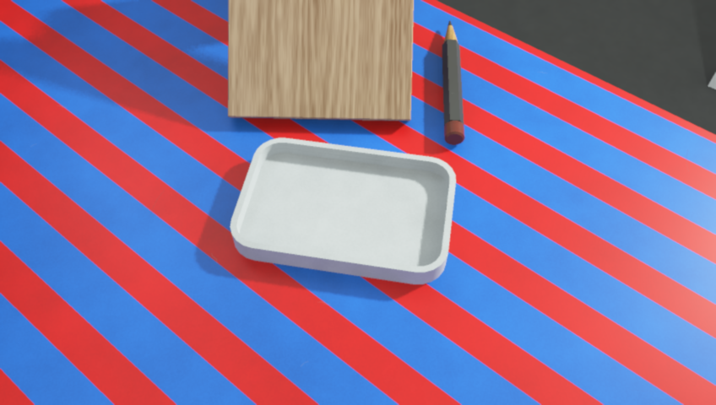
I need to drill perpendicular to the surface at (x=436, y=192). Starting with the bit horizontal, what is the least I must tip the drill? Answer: 90°
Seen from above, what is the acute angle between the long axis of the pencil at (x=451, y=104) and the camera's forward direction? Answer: 3°
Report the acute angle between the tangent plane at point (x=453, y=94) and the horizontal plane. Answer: 1°
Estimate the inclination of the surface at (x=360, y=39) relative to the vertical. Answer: 49°
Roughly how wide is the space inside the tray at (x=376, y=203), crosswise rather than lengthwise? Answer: 6.2 centimetres
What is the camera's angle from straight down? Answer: 36°
